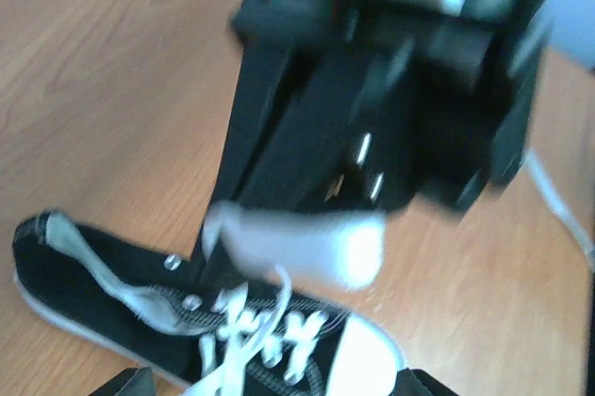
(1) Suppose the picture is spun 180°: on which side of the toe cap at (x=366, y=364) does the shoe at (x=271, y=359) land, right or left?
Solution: Right
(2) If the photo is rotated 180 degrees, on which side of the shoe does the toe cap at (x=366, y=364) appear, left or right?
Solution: Left
